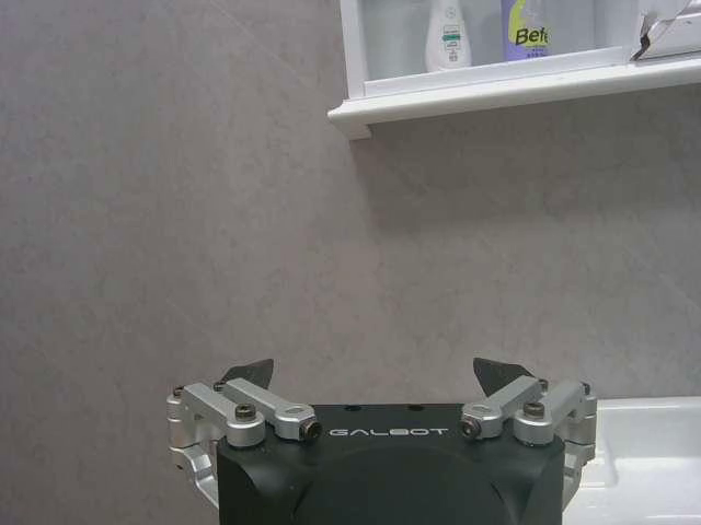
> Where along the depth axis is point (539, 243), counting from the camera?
~532mm
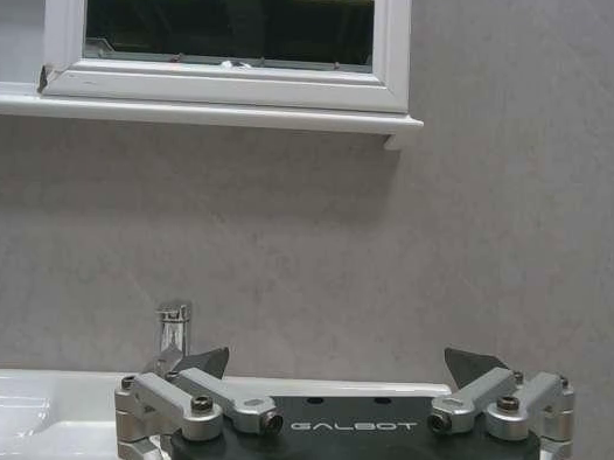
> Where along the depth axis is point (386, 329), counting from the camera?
~692mm
